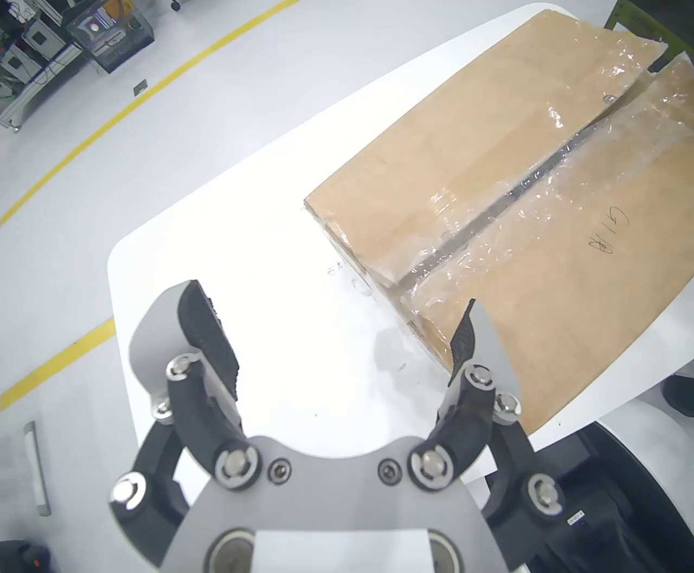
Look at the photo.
Which is farther from the spot the photo was taken from, the surface at (208, 176) or the surface at (537, 69)? It would be the surface at (208, 176).
Which is farther from the spot the photo was taken from, the surface at (278, 233) or the surface at (539, 160)? It would be the surface at (278, 233).
Which is farther from the spot the photo was taken from, the surface at (355, 222) or the surface at (379, 16)? It would be the surface at (379, 16).
What's the camera's distance to the surface at (397, 183) in mm? Approximately 213 millimetres.
How far would I have to move to get from the surface at (537, 69) to the surface at (397, 183) in a straight line in mm? It comes to 163 millimetres.
